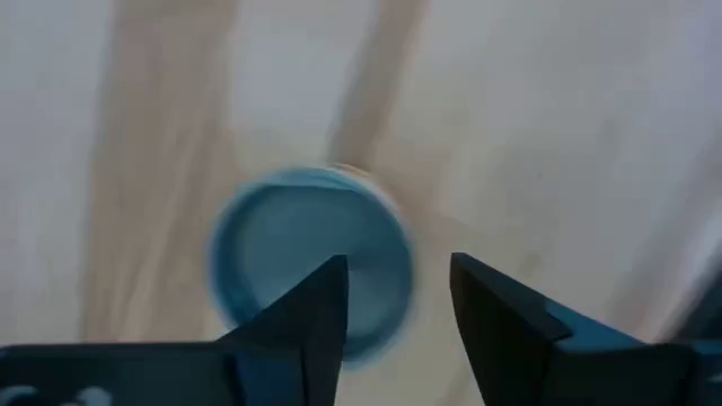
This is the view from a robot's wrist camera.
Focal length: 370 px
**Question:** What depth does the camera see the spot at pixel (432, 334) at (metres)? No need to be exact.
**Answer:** 0.15 m

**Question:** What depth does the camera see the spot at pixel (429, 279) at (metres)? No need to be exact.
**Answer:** 0.15 m

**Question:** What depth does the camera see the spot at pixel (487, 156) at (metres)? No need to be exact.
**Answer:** 0.13 m

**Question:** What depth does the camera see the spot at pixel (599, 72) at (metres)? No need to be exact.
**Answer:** 0.12 m

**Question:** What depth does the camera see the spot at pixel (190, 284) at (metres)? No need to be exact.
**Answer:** 0.16 m

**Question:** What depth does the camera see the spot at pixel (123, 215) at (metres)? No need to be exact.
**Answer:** 0.16 m

